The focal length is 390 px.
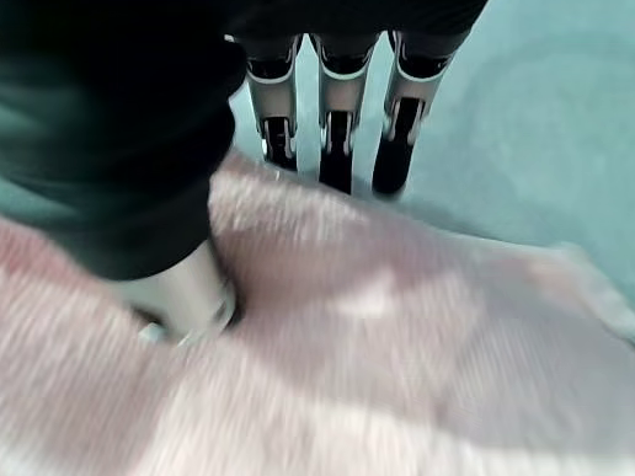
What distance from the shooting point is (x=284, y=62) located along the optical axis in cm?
12.1

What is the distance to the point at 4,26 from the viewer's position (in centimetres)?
4.3

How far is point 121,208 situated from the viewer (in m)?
0.064

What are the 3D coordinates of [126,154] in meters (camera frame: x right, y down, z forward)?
(-0.030, -0.013, 0.059)

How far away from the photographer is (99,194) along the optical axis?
6.1 centimetres

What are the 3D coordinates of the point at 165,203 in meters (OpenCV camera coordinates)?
(-0.027, -0.006, 0.067)

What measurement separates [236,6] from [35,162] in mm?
37

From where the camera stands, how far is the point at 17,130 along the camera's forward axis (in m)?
0.052

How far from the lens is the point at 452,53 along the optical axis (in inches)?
4.65

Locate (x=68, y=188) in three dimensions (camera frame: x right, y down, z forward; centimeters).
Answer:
(-3.9, -0.8, 5.9)

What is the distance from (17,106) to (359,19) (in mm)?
58

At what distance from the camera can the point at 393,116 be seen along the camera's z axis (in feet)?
0.422

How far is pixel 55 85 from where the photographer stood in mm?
49

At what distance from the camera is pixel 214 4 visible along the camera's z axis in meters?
0.055
